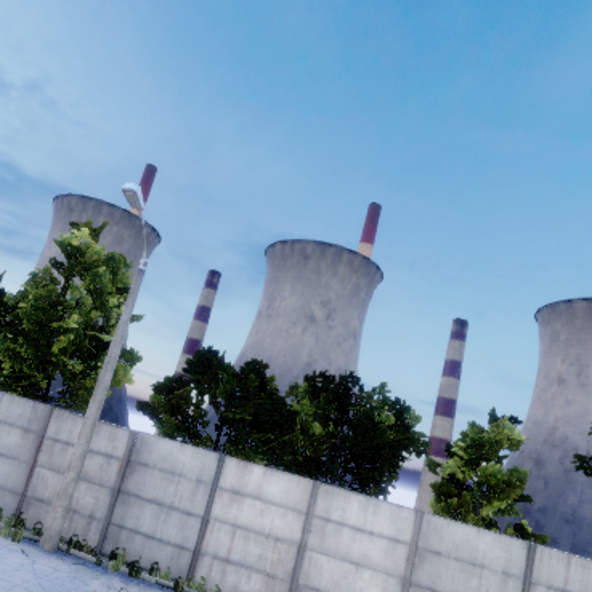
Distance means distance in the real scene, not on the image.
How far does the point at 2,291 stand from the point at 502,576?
23511mm

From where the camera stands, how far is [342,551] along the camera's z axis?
14.2m

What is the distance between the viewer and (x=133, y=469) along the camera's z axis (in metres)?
15.2

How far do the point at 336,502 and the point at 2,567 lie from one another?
344 inches

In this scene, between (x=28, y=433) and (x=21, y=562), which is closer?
(x=21, y=562)

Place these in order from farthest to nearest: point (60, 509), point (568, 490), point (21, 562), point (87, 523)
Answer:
1. point (568, 490)
2. point (87, 523)
3. point (60, 509)
4. point (21, 562)

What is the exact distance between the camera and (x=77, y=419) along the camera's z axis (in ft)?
51.0

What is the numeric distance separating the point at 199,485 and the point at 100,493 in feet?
10.1

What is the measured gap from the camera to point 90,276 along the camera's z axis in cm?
1922

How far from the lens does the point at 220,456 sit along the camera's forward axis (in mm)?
15187

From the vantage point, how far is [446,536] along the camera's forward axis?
14076 millimetres

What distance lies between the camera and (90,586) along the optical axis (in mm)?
11707

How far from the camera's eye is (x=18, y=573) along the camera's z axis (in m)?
11.1

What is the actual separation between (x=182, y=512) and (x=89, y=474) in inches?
125

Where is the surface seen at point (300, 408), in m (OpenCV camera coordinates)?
(0.10, 4.99, 22.16)

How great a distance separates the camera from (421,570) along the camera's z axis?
13870mm

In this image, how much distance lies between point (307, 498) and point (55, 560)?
7.05 m

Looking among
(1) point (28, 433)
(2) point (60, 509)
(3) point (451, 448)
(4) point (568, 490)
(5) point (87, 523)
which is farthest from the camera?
(4) point (568, 490)

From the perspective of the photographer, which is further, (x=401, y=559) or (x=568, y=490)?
(x=568, y=490)

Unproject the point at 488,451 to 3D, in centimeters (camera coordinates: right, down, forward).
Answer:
(678, 568, 1883)

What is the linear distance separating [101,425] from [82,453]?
1.37 metres

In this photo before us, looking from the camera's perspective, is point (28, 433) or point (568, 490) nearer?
point (28, 433)

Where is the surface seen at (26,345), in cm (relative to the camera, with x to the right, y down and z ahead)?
(-892, 171, 1608)
